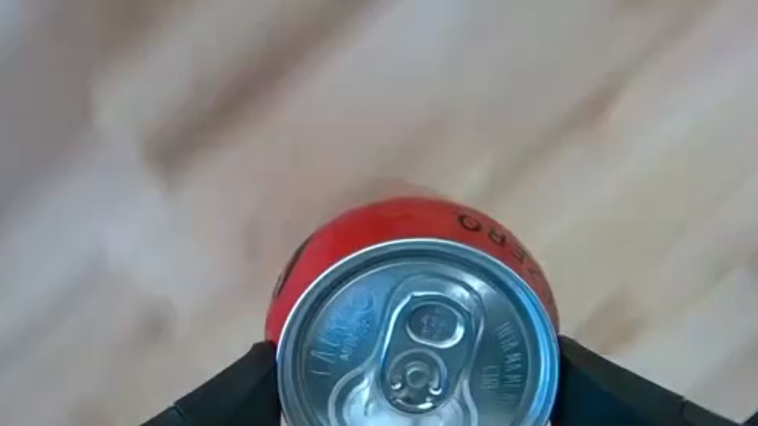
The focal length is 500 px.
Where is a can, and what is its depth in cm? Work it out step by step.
Location: (414, 321)
Endpoints: (279, 379), (556, 317)
Size in pixels = sqrt((556 - 279)^2 + (379 - 317)^2) = 284 px
True size: about 5.4 cm
Depth = focal length * true size / size in pixels = 500 * 5.4 / 284 = 9.5 cm
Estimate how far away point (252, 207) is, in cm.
20.7
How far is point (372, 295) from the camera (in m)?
0.092
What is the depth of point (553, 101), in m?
0.217
